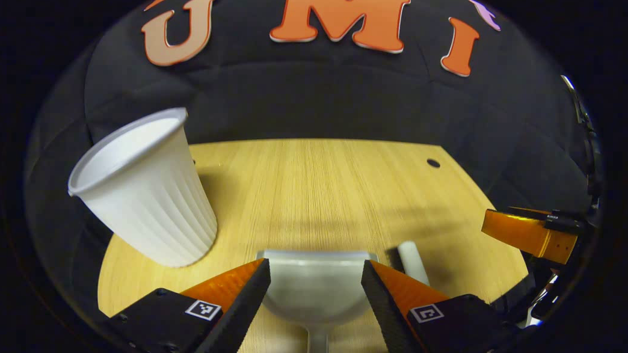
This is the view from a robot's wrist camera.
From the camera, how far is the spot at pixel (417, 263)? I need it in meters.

Depth: 0.197 m.

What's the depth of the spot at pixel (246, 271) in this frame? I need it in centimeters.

It's roughly 11.2 cm from the lens.

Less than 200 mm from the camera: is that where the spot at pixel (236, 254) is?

no

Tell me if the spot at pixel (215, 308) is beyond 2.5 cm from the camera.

yes

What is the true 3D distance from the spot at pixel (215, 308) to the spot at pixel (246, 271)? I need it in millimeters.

52 mm or so.

